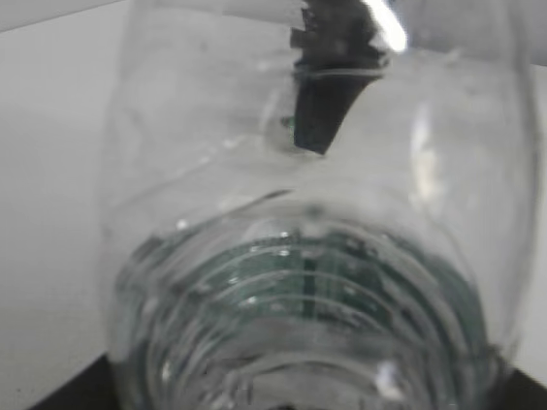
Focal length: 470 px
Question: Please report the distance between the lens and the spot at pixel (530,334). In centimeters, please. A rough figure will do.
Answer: I'd estimate 20 centimeters.

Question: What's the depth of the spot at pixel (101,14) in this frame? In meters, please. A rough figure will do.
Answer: Somewhere near 0.50 meters.

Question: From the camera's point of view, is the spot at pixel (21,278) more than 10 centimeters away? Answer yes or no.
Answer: yes

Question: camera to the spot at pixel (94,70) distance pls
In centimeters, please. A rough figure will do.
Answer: Estimated at 39 centimeters.

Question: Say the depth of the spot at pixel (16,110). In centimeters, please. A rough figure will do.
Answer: About 32 centimeters.

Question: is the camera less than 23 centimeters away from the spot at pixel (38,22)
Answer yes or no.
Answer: no

